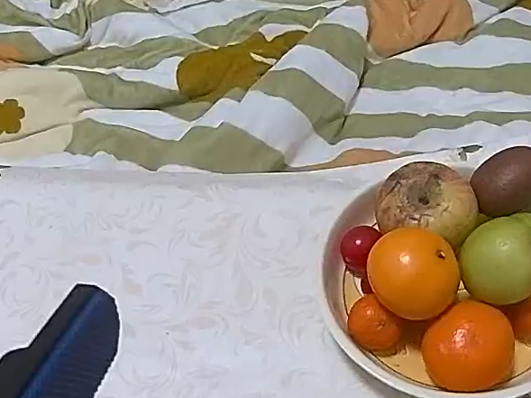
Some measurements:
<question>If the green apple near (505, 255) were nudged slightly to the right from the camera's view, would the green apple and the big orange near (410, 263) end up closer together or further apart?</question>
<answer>further apart</answer>
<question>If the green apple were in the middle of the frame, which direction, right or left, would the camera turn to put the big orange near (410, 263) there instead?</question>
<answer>left</answer>
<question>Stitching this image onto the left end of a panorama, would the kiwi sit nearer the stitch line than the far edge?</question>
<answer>yes</answer>
